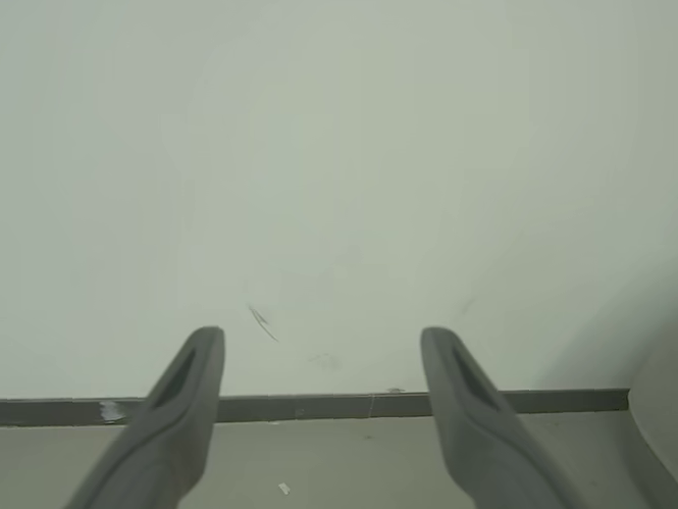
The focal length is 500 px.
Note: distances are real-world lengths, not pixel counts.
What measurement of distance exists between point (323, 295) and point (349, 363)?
12.0cm

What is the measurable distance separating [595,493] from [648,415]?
0.440 ft

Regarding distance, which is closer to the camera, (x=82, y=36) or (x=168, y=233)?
(x=82, y=36)

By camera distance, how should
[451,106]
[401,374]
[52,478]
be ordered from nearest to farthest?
[451,106]
[52,478]
[401,374]

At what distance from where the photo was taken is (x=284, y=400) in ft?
2.188

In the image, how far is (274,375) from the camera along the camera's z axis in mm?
647

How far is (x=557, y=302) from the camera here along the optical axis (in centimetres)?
63.0

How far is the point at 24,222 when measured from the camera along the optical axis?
49.4cm

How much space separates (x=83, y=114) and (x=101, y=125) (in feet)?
0.057

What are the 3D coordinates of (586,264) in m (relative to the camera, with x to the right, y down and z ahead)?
(0.299, 0.013, 0.601)

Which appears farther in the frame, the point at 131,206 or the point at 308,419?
the point at 308,419

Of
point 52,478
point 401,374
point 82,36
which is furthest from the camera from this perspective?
point 401,374

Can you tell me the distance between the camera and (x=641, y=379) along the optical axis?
590mm

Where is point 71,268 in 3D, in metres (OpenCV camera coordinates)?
(-0.287, 0.016, 0.528)

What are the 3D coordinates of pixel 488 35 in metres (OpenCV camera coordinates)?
(0.133, -0.195, 0.448)

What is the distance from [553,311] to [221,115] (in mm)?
467

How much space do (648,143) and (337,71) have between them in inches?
13.24

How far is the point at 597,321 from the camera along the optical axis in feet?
2.152

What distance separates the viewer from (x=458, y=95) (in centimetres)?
47.5

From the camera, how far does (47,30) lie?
408mm

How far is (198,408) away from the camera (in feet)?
0.277

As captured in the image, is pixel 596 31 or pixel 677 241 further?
pixel 677 241

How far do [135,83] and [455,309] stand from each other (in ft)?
1.414
